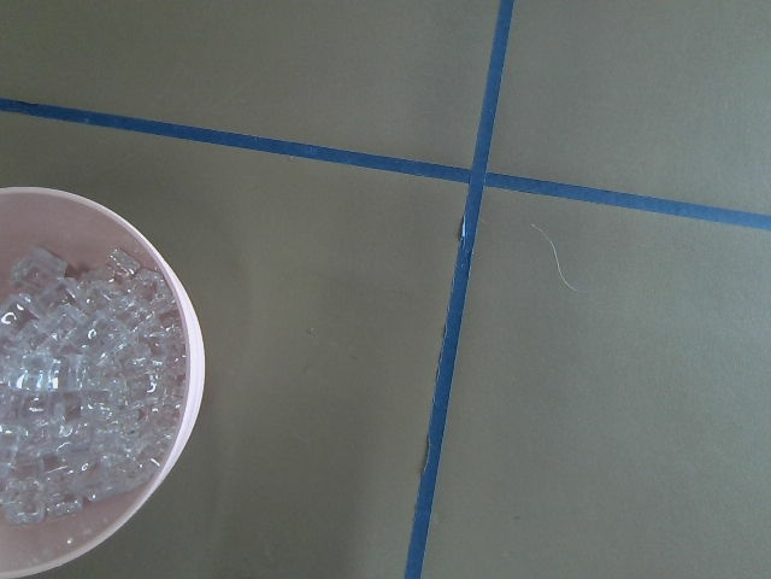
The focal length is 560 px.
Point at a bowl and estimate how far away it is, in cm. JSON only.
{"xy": [78, 229], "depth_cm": 33.6}
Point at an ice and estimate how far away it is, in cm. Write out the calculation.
Location: (94, 361)
Edges: (93, 270), (93, 501)
Apparent span = 501 − 270 = 231 px
Physical span ≈ 14.1 cm
Distance = focal length × physical span ÷ apparent span = 560 × 14.1 ÷ 231 = 34.2 cm
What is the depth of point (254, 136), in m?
0.403
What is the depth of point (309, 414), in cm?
37.5
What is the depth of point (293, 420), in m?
0.374
